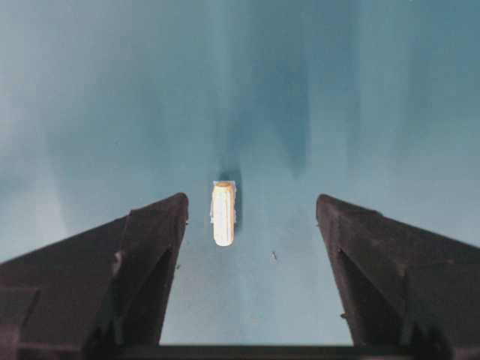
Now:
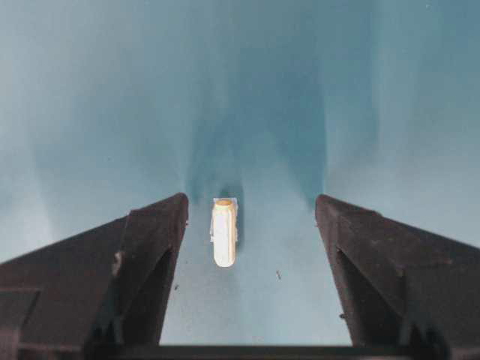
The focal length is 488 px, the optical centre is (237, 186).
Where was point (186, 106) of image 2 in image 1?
[188, 93]
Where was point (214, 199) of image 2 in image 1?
[214, 182]
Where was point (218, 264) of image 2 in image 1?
[218, 243]
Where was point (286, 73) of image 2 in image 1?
[282, 63]
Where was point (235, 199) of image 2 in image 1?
[233, 182]
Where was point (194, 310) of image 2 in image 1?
[195, 290]
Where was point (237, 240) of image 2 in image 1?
[235, 221]
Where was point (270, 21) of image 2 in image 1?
[267, 14]
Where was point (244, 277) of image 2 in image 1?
[242, 257]
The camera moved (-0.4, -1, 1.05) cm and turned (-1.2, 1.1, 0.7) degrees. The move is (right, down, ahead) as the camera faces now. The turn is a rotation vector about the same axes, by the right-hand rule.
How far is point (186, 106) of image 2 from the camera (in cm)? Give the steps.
Same point in image 1: (188, 93)
Lens distortion: small
Without the rotation = (188, 93) rotated by (1.2, -1.1, -0.7) degrees = (177, 83)
Shift in y = 83 − 106 = -23 px
Pixels from centre = 83 − 186 = -103 px
Depth = (focal length × move down − pixels from centre × move ahead) / shift = (488 × (-1) − (-103) × 1.05) / (-23) = (-488 − (-108.15)) / (-23) = -379.85 / (-23) = 16.5 cm
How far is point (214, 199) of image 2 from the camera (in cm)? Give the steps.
Same point in image 1: (214, 182)
Lens distortion: small
Without the rotation = (214, 182) rotated by (1.2, -1.1, -0.7) degrees = (204, 172)
Shift in y = 172 − 199 = -27 px
Pixels from centre = 172 − 186 = -14 px
Depth = (focal length × move down − pixels from centre × move ahead) / shift = (488 × (-1) − (-14) × 1.05) / (-27) = (-488 − (-14.7)) / (-27) = -473.3 / (-27) = 17.5 cm
